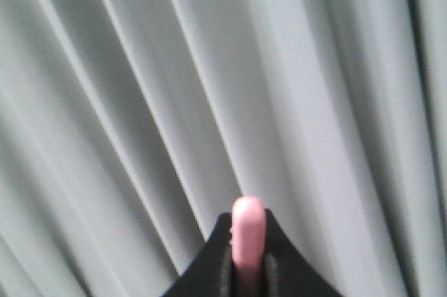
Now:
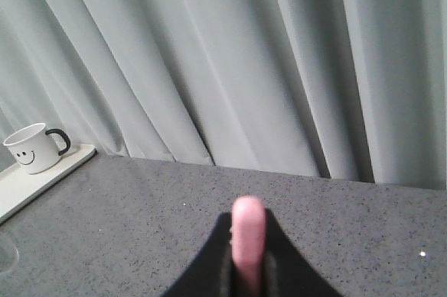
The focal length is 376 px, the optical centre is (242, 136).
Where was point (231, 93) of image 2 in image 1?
[112, 263]
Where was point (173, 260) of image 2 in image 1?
out of view
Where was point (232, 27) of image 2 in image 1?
[107, 214]
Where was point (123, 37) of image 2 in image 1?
[14, 225]
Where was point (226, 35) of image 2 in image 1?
[103, 221]
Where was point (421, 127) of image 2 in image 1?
hidden
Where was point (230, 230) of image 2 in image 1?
on the gripper
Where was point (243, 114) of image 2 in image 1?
[124, 280]
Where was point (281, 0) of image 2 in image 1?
[142, 196]
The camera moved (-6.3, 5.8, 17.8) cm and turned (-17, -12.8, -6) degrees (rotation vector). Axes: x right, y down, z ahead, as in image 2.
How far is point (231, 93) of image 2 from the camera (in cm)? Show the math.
Same point in image 1: (112, 263)
Lens distortion: small
With the camera's turn undone = (112, 263) rotated by (17, 12.8, 6) degrees = (199, 135)
Disparity in y = 135 - 93 = 42 px
Pixels from centre = 135 - 136 = -1 px
Depth = (focal length · move down - pixels from centre · move ahead) / disparity = (376 · 5.8 - (-1) · 17.8) / 42 = (2180.8 - (-17.8)) / 42 = 2198.6 / 42 = 52.3 cm
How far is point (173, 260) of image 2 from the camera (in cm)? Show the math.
Same point in image 1: out of view, so can't triangulate
Estimated depth ≈ 48.2 cm
